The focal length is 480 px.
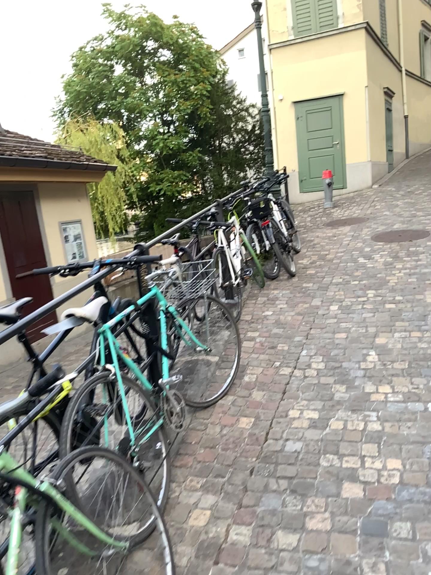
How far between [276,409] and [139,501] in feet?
3.30

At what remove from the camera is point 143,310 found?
8.45ft

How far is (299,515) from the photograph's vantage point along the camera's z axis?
197 cm

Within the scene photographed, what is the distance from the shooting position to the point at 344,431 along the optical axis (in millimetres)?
2480

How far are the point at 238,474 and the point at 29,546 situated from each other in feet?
3.13

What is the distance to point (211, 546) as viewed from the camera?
1884mm

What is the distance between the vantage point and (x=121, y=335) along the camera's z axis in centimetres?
231

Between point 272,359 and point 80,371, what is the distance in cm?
177

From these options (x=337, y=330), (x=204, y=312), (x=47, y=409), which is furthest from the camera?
(x=337, y=330)

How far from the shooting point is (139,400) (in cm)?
218

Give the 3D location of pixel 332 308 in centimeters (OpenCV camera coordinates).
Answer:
(104, 18, 427)

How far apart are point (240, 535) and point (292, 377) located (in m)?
1.34

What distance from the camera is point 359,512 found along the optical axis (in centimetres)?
193

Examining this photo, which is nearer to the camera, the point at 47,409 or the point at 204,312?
the point at 47,409

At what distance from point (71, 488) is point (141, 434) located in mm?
445

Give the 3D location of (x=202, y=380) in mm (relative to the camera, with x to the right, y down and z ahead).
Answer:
(-87, 611, 3170)

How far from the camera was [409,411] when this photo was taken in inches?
102

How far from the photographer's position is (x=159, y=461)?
2341 mm

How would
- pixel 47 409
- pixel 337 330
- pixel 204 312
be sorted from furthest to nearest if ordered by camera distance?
pixel 337 330, pixel 204 312, pixel 47 409

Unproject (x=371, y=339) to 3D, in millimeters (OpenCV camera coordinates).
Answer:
(1149, 385, 3545)

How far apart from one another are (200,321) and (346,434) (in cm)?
114
